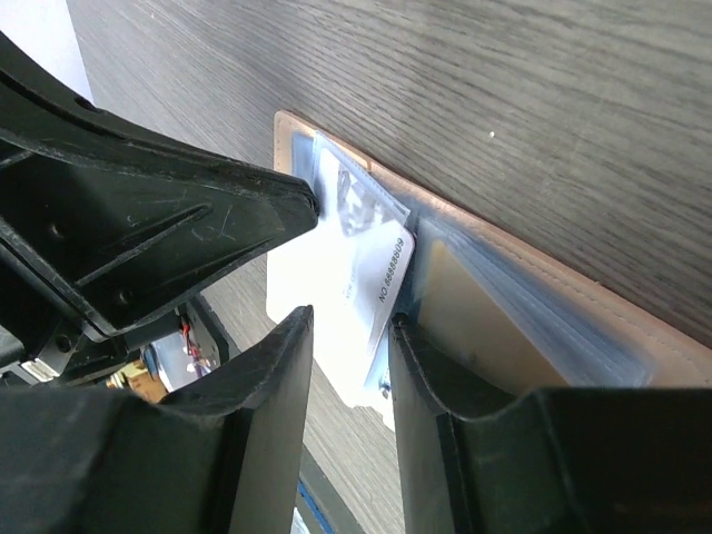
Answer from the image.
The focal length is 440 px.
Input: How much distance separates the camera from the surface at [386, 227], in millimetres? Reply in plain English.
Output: The range from the camera to the surface at [386, 227] is 135 millimetres.
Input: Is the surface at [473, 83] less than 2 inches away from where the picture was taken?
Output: Nope
